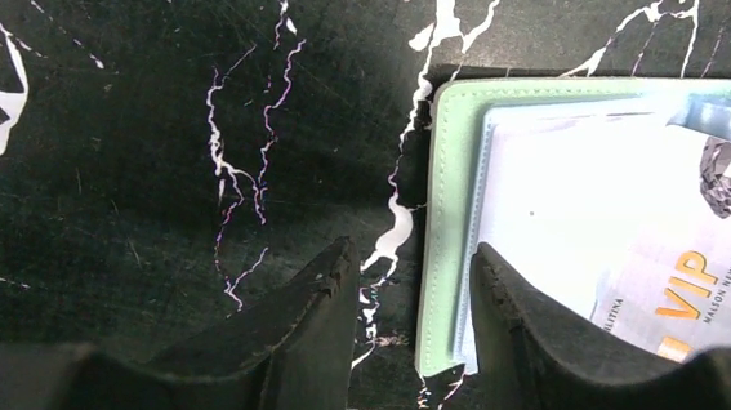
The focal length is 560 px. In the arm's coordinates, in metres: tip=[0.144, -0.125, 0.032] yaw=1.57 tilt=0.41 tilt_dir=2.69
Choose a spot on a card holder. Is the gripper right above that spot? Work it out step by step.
Card holder: at (449, 219)
Going straight down, the gripper lands at: (400, 215)
Error right in the image ~ 0.014 m
Error up in the image ~ -0.001 m
Image right, in the arm's axes = (cos(yaw), sin(yaw)) = (cos(1.57), sin(1.57)) = (0.001, 1.000)
Image up, in the arm's axes = (-sin(yaw), cos(yaw)) = (-1.000, 0.001)
Move = error right * image right + error up * image up = 0.014 * (0.001, 1.000) + (-0.001) * (-1.000, 0.001) = (0.001, 0.014) m
Target = tip + move = (0.144, -0.125) + (0.001, 0.014) = (0.145, -0.111) m
Distance to move = sqrt(0.001**2 + 0.014**2) = 0.014 m
Lined up (within 0.02 m)? 0.014 < 0.02, so yes
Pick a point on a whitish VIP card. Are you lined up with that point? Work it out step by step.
Whitish VIP card: at (730, 252)
Going straight down, the gripper lands at: (400, 215)
Error right in the image ~ 0.092 m
Error up in the image ~ -0.006 m
Image right, in the arm's axes = (cos(yaw), sin(yaw)) = (cos(1.57), sin(1.57)) = (0.001, 1.000)
Image up, in the arm's axes = (-sin(yaw), cos(yaw)) = (-1.000, 0.001)
Move = error right * image right + error up * image up = 0.092 * (0.001, 1.000) + (-0.006) * (-1.000, 0.001) = (0.006, 0.092) m
Target = tip + move = (0.144, -0.125) + (0.006, 0.092) = (0.150, -0.033) m
Distance to move = sqrt(0.006**2 + 0.092**2) = 0.092 m
Lined up (within 0.02 m)? 0.092 >= 0.02, so no
